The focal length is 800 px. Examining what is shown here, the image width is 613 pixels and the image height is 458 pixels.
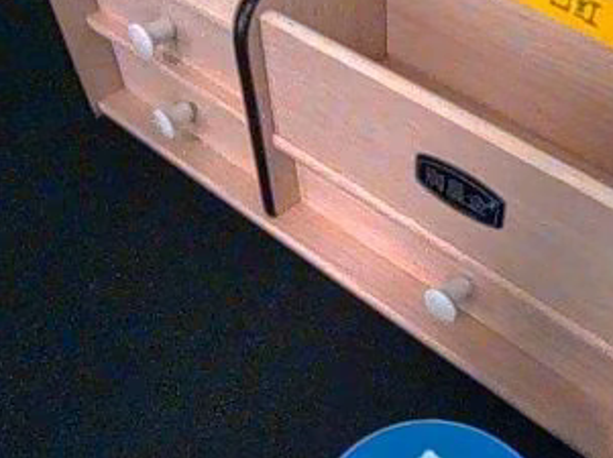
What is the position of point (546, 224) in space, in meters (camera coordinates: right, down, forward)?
(0.060, -0.001, 0.197)

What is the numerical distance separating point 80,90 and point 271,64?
15.3 cm

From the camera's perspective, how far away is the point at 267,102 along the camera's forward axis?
0.263 m

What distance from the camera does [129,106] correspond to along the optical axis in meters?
0.351

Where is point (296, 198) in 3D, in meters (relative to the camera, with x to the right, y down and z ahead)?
(-0.003, -0.011, 0.298)

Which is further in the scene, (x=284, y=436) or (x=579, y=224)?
(x=284, y=436)

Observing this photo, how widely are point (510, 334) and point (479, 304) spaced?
0.045 ft

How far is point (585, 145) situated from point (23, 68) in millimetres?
264

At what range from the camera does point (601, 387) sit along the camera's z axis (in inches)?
8.85

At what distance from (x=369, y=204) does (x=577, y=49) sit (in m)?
0.078

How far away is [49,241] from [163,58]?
0.081m

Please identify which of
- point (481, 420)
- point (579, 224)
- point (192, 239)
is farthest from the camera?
point (192, 239)

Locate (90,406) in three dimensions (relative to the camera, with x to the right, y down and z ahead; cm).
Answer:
(-6.8, 5.6, 25.9)

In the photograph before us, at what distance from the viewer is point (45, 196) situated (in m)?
0.328

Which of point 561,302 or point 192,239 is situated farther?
point 192,239

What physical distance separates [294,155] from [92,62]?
0.390 ft

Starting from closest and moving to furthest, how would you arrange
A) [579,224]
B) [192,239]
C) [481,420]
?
[579,224], [481,420], [192,239]

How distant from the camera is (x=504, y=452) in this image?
0.572 feet

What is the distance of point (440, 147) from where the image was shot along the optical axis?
8.33 inches

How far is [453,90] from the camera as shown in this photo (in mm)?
279

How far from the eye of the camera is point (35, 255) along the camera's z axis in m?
0.306

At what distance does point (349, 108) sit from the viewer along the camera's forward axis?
0.762 feet
